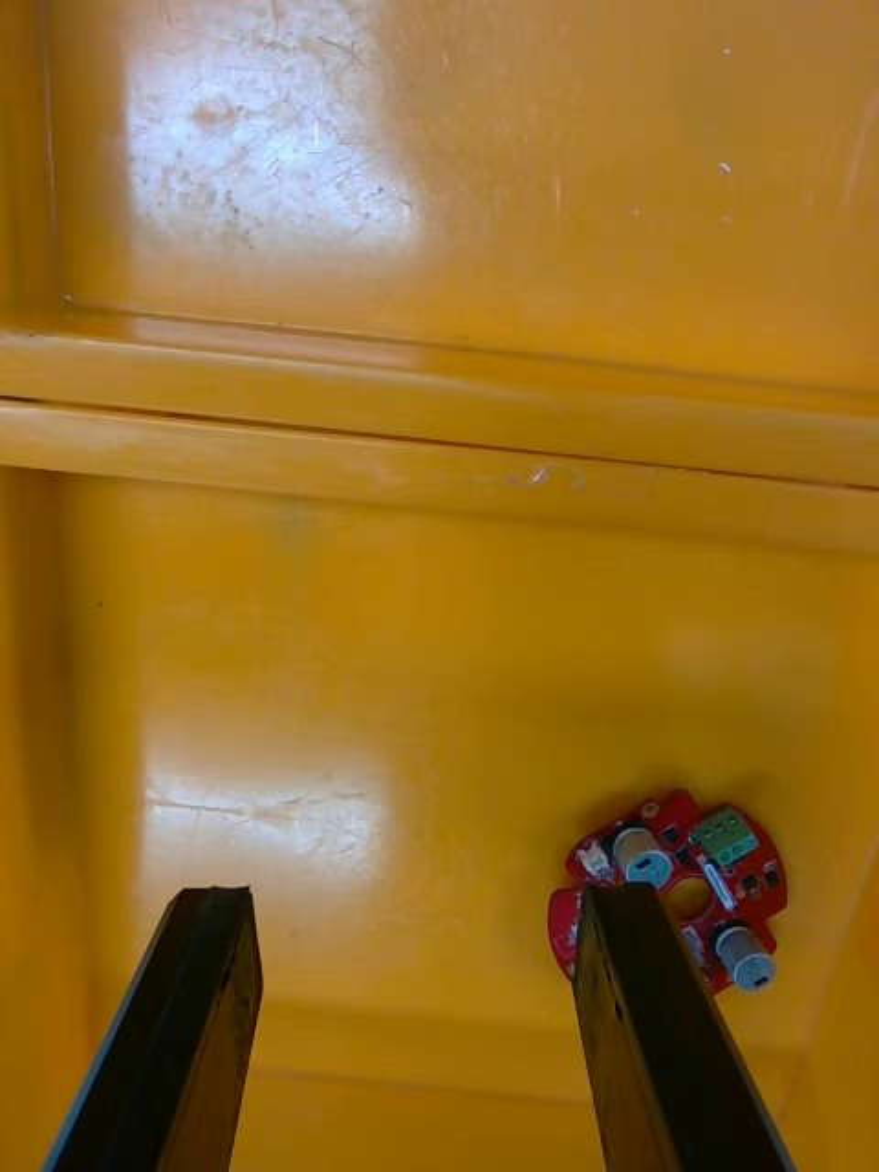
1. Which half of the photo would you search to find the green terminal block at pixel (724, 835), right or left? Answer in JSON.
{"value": "right"}
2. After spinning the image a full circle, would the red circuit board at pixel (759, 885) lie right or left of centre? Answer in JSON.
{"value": "right"}
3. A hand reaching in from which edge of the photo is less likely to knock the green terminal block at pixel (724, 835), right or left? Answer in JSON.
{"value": "left"}
